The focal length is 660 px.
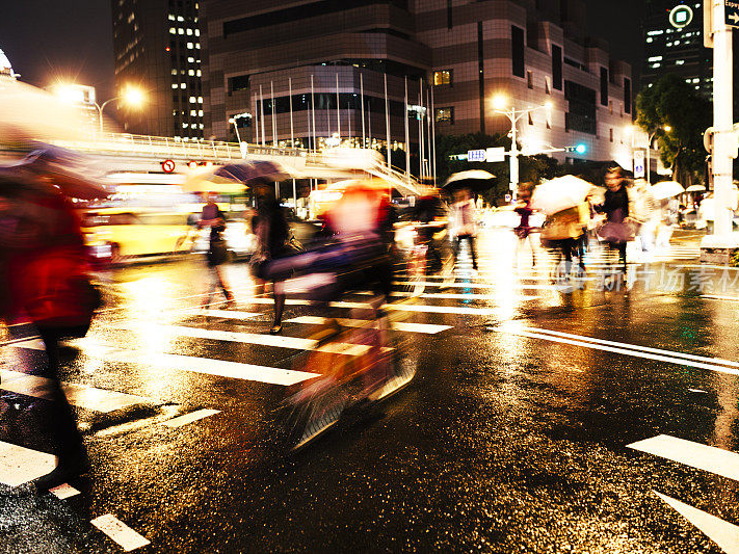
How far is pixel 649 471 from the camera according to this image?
12.9ft

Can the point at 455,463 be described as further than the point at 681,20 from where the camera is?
No

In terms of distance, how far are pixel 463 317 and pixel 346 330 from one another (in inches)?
140

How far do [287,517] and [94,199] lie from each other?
8.80 ft

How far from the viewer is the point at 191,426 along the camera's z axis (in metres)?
5.05

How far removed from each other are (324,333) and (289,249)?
2269 mm

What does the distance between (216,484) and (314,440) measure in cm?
88

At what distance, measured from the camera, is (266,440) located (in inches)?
184

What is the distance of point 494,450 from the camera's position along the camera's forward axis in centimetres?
434

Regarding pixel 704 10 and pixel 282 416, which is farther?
pixel 704 10

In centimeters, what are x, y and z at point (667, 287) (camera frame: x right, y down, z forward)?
(553, 19, 1231)

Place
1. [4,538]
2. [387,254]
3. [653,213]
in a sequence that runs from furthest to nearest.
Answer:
[653,213] > [387,254] > [4,538]

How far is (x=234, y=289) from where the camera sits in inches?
559

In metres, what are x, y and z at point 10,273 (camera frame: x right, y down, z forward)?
(-2.37, -0.02, 4.40)

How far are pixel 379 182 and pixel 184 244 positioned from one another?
2010 cm

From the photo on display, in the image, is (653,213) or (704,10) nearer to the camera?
(704,10)

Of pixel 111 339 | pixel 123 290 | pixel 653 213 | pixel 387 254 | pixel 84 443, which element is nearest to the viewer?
pixel 84 443

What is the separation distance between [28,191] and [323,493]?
272 centimetres

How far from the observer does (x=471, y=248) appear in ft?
53.7

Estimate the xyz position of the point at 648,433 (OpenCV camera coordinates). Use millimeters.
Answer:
(1914, 1079, 4562)

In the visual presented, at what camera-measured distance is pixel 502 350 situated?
289 inches

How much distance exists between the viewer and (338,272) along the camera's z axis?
6122mm

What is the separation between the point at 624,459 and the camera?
411 centimetres
